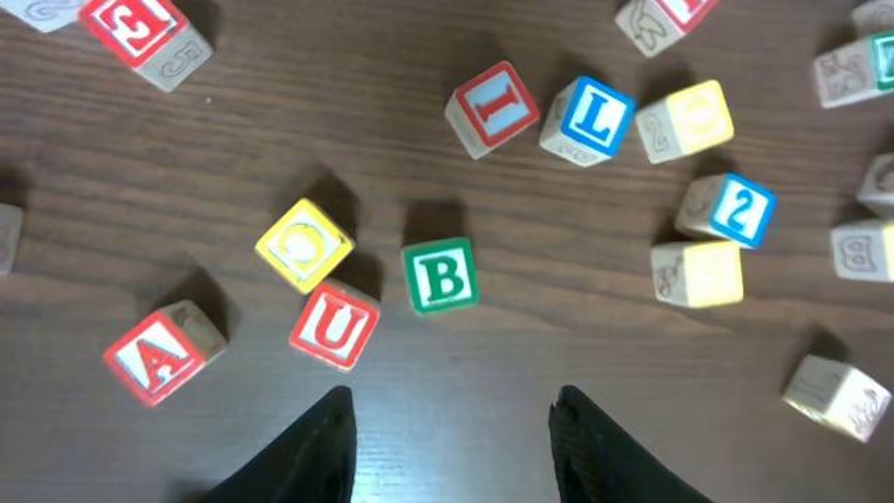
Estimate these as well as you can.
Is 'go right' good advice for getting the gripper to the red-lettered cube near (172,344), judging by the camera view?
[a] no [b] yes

a

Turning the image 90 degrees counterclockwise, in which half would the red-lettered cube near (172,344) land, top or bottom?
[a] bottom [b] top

a

